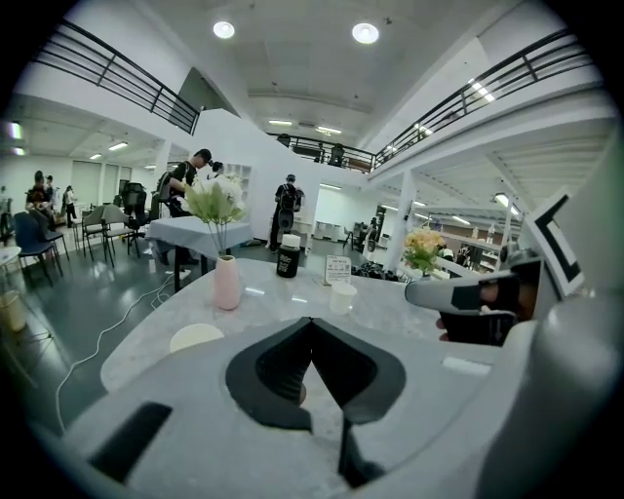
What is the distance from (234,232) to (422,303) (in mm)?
1366

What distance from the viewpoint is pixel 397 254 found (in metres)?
2.859

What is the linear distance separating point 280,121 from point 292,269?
638.5 centimetres

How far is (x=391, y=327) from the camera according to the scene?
35.4 cm

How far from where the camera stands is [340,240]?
18.018 feet

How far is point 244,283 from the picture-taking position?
451 mm

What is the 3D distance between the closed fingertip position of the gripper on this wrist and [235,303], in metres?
0.299

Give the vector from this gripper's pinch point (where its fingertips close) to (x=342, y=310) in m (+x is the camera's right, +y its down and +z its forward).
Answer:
(0.077, 0.127, 0.278)

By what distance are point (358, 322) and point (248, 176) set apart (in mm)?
3794

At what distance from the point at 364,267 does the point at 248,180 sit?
10.843ft

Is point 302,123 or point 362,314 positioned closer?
point 362,314

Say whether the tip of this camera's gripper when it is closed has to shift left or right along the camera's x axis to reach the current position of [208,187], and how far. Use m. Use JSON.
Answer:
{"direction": "left", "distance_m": 0.205}

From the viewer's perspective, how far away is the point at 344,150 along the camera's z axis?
4761 mm

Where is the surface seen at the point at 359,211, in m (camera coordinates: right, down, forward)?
(1.777, -1.324, 5.338)

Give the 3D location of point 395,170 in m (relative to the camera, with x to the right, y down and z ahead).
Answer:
(2.055, -1.881, 3.126)

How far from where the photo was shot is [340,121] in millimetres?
4402

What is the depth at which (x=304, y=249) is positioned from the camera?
350.3 cm

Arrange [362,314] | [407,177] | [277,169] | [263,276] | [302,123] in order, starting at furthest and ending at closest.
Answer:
[302,123] > [277,169] > [407,177] > [263,276] > [362,314]

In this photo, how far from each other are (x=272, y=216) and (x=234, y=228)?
2337 mm

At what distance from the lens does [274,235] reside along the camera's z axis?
3.237m

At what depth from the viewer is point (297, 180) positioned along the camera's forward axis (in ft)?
11.242

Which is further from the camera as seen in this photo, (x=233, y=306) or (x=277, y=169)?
(x=277, y=169)

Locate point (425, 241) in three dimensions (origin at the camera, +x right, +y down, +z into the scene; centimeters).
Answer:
(42.0, -1.8, 46.8)

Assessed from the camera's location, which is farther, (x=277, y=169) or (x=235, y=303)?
(x=277, y=169)

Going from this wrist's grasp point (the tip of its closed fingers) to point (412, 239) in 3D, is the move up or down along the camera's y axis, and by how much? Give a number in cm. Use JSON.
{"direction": "up", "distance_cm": 8.0}

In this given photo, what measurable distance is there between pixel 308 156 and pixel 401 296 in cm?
529.8

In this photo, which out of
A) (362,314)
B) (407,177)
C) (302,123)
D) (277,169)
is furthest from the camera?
(302,123)
